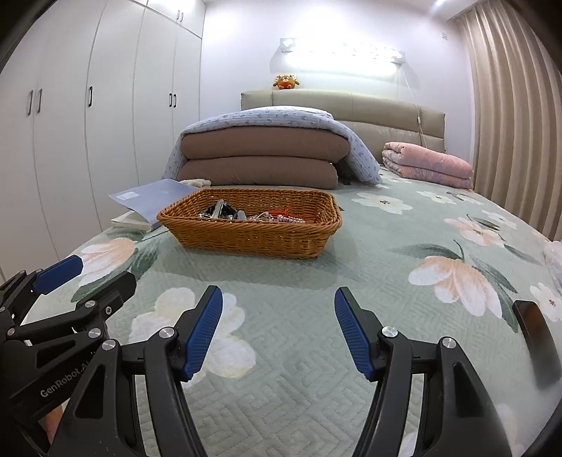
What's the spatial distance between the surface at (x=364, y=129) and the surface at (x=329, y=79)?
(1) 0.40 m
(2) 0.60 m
2

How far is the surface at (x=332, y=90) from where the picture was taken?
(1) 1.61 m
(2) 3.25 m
1

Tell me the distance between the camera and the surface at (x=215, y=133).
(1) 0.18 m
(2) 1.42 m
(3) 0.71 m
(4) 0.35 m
3

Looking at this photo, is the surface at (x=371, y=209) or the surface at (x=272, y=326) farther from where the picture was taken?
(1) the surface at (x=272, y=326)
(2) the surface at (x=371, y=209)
2

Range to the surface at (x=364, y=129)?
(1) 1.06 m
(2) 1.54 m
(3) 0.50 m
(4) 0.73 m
2

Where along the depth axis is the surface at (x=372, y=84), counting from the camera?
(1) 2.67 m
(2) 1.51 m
2

